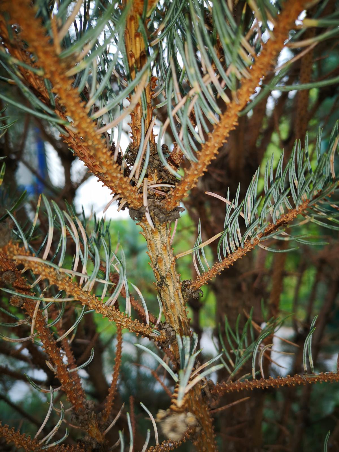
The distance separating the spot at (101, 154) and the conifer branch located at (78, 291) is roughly 7 centimetres.
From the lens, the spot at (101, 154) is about 21 centimetres away.
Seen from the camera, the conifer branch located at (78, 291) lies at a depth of 22 centimetres.
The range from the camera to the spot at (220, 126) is 21 centimetres.
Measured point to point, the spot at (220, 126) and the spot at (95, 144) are 6 centimetres apart.
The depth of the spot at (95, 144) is 20 centimetres.
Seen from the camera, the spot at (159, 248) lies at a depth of 25 centimetres.
